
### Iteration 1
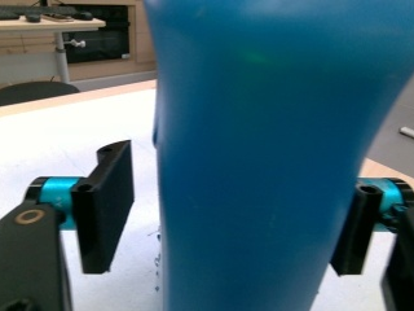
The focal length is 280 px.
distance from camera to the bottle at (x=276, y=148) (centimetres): 5.9

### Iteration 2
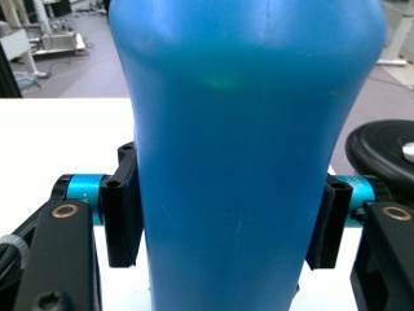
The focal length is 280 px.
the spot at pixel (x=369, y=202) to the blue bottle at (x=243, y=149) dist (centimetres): 4.8

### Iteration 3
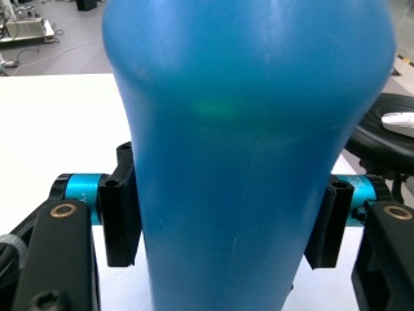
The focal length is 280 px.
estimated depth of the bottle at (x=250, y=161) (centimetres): 5.9
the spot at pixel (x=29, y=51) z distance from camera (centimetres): 243.5
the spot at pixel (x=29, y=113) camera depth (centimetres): 32.9
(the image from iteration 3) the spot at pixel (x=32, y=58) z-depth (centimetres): 228.8

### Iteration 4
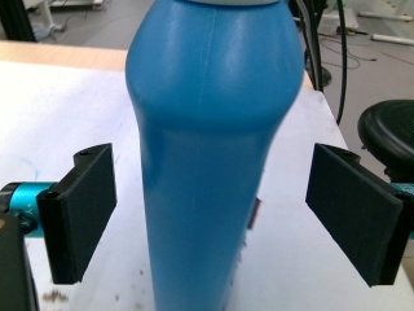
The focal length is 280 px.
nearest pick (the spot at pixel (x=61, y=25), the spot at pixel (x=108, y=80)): spot at pixel (x=108, y=80)
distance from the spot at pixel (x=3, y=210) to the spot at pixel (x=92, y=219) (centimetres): 2.4
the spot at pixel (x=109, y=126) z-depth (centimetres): 31.1
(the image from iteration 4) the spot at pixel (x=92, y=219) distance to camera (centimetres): 8.3
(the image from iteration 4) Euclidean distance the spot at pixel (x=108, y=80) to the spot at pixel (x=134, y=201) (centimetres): 22.0
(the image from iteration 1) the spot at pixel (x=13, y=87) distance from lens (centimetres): 99.4
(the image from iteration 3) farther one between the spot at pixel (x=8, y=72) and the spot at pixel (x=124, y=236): spot at pixel (x=8, y=72)
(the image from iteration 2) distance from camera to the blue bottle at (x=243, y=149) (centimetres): 5.9
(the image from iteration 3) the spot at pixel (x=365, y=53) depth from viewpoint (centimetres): 5.2
